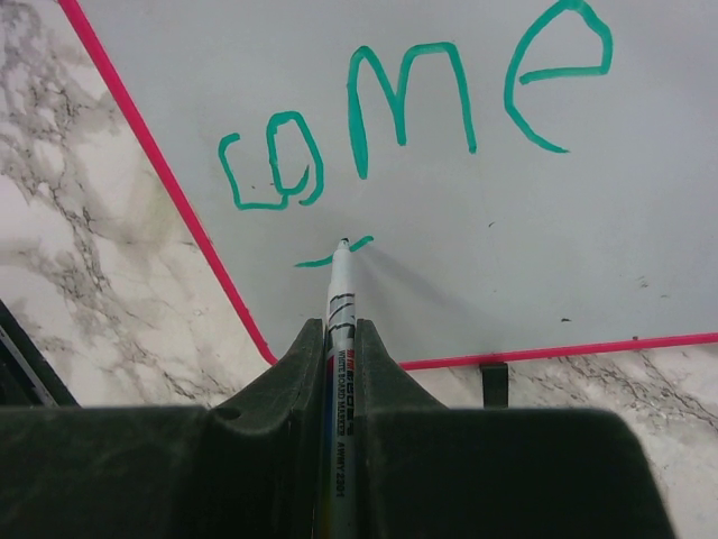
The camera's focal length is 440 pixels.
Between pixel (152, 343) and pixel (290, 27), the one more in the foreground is pixel (290, 27).
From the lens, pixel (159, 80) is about 0.160 meters away.
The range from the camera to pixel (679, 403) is 0.229 meters.
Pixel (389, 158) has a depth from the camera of 0.171 meters.
